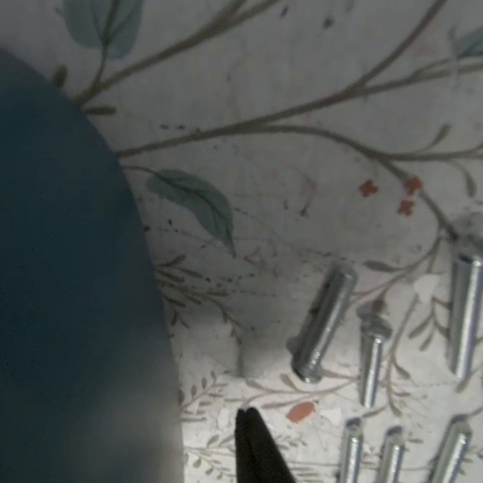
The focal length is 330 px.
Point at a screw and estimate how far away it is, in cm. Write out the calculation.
Position in the image: (324, 318)
Opposite edges: (302, 379), (344, 264)
Apparent span = √((344 − 302)² + (379 − 264)²) = 122 px
Real span ≈ 3.4 cm
Depth = focal length × real span ÷ apparent span = 330 × 3.4 ÷ 122 = 9.2 cm
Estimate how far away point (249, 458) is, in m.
0.07
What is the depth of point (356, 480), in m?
0.12
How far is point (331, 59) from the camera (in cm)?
6.6
